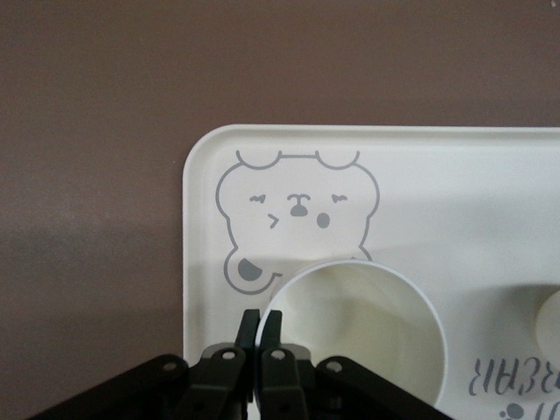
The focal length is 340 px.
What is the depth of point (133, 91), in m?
0.216
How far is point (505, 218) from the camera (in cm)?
22.1
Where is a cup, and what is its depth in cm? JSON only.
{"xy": [356, 310], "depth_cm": 20.8}
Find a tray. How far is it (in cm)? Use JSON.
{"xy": [451, 206], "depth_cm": 22.0}
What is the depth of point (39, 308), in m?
0.210
